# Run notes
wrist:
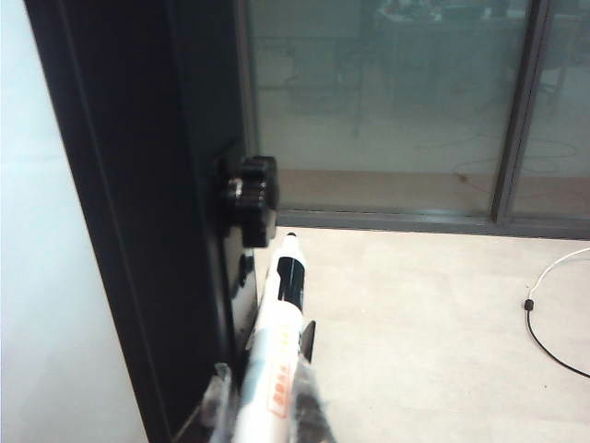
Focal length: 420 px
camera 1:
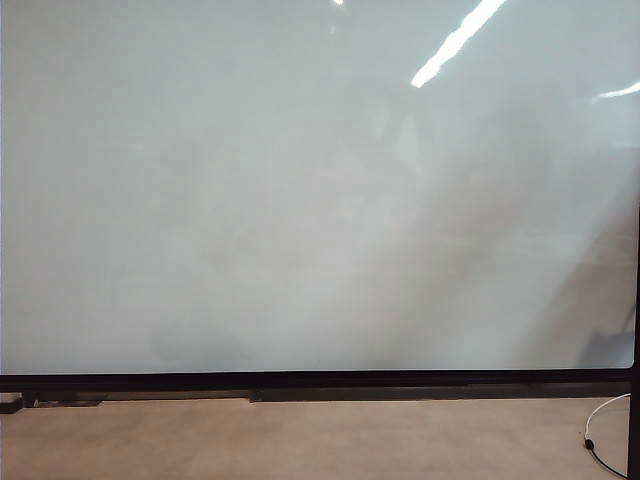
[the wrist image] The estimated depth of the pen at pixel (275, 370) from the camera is 0.1 m.
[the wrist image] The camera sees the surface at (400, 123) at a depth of 1.6 m.
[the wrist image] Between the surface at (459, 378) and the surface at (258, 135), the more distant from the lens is the surface at (258, 135).
